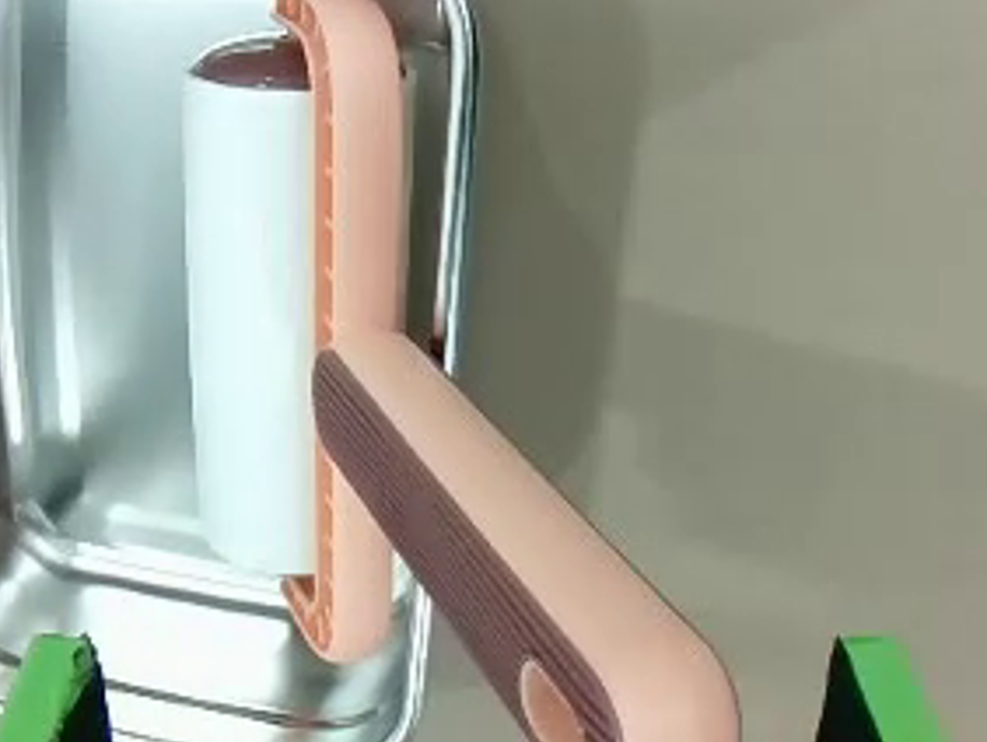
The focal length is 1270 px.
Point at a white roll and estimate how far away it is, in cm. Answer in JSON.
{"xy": [246, 103], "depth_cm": 22.0}
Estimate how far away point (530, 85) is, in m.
0.259
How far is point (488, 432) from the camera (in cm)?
18.8
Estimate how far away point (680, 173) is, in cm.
26.1
